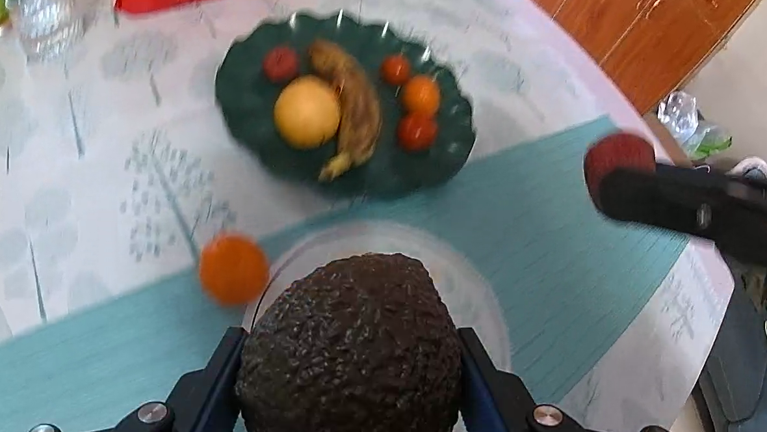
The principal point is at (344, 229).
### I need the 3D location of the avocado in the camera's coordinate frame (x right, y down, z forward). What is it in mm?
(1, 30, 78)

